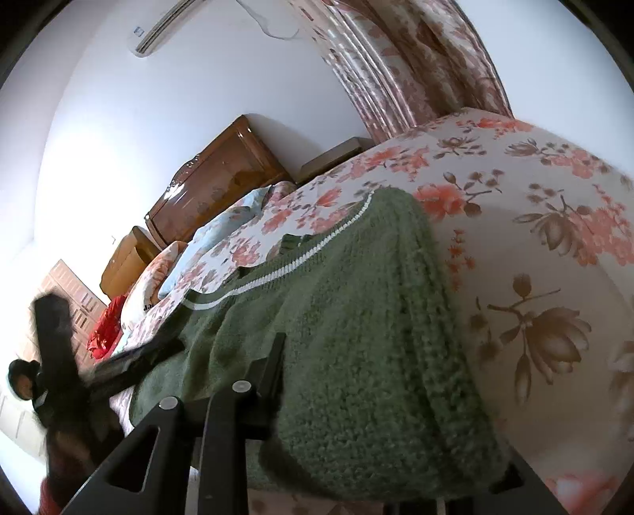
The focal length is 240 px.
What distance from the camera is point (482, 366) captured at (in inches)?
4.20

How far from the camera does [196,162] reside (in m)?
1.646

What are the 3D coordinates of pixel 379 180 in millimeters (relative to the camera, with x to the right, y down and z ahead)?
(92, -139, 325)

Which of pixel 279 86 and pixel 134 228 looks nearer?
pixel 279 86

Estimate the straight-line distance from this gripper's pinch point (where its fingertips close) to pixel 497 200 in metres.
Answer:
0.200

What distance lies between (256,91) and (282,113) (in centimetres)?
26.1

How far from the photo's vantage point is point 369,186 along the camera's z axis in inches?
12.90

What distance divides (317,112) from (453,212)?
1.638 meters

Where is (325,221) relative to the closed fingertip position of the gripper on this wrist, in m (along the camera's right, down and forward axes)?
(0.013, -0.112, 0.201)

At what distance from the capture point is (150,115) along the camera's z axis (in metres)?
1.367

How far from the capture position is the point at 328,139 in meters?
1.555

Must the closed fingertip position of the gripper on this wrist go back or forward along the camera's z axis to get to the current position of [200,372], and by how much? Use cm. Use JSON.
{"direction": "forward", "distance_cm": 8.4}

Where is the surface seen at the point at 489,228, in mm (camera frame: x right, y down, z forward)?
(141, -39, 159)

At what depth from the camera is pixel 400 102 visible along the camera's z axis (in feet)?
1.319

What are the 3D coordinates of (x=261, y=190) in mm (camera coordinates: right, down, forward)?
(-356, -571, 1525)

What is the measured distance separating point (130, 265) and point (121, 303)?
0.471 meters

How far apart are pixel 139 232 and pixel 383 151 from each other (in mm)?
2688

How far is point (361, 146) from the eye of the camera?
51.49 inches

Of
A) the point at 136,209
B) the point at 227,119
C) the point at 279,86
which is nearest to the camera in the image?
the point at 279,86

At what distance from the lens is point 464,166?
229 millimetres

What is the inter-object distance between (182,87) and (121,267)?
7.256 ft

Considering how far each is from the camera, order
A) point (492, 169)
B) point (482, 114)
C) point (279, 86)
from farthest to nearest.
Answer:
point (279, 86) → point (482, 114) → point (492, 169)

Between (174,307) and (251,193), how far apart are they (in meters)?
1.205

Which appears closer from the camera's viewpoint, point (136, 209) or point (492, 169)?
point (492, 169)

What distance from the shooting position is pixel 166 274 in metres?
1.337

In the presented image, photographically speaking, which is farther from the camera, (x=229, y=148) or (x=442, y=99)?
(x=229, y=148)

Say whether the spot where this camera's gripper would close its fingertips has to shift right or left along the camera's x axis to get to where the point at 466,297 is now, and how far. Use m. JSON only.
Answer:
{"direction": "right", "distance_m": 0.099}
